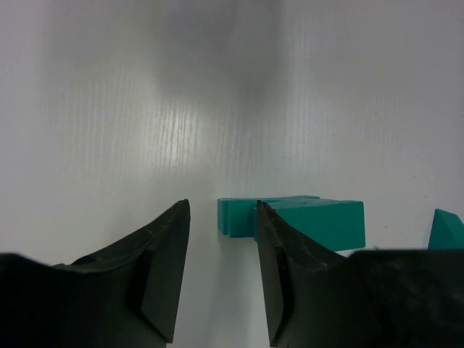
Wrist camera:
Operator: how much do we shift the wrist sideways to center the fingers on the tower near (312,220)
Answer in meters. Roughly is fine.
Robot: Right 0.05 m
